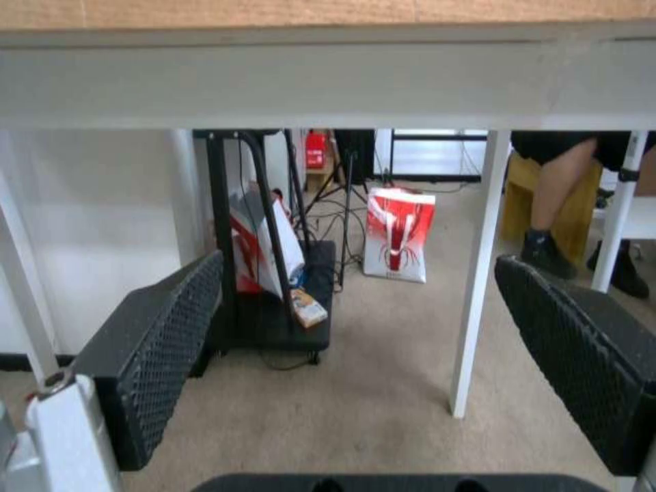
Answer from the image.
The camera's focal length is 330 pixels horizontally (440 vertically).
Is the surface at 294,348 less than 200 centimetres from the camera?
=> yep
Which is the more distant of the surface at 528,454 and the surface at 458,121?
=> surface at 528,454
distance camera the surface at 35,162
(in centimetres) Roughly is fine. Number only.
=> 86
